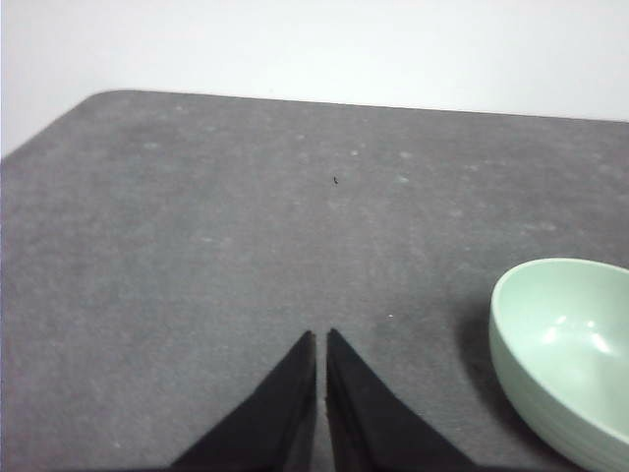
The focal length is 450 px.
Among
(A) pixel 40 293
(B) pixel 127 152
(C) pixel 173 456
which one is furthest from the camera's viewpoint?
(B) pixel 127 152

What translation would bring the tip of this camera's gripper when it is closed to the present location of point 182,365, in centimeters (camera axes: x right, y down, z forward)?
(-8.0, 4.3, 13.1)

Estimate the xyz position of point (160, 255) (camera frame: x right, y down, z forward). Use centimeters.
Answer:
(-12.2, 1.4, 33.9)

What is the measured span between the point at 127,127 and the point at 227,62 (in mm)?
191

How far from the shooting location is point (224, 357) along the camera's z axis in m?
0.261

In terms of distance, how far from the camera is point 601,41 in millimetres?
669

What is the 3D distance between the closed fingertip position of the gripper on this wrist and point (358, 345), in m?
0.160

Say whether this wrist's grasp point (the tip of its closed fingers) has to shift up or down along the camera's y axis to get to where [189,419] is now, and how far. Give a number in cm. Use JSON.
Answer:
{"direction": "down", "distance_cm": 6.3}

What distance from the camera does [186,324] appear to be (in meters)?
0.281

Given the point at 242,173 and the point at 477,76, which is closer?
the point at 242,173

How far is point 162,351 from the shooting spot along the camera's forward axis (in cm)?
26.1

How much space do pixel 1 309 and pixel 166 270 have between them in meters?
0.100

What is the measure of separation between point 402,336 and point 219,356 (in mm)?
115

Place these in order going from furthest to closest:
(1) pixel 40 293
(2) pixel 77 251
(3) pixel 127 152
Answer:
1. (3) pixel 127 152
2. (2) pixel 77 251
3. (1) pixel 40 293

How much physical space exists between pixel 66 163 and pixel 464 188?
1.360 ft

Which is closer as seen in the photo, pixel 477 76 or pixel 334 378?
pixel 334 378

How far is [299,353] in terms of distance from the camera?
0.106 metres

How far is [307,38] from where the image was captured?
64.7 cm

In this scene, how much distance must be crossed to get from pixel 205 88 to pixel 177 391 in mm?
546

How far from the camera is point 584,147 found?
0.619 m

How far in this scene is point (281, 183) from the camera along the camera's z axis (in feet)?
1.501

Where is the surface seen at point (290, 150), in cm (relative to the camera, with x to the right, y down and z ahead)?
(-3.7, -10.2, 53.0)

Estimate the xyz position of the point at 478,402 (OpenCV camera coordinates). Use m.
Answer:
(0.087, 0.093, 0.250)

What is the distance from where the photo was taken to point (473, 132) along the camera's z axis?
0.636 meters

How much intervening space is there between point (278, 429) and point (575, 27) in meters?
0.772

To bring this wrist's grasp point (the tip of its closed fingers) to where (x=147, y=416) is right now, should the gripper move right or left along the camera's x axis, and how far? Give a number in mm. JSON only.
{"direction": "left", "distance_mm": 88}

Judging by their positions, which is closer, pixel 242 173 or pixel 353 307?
pixel 353 307
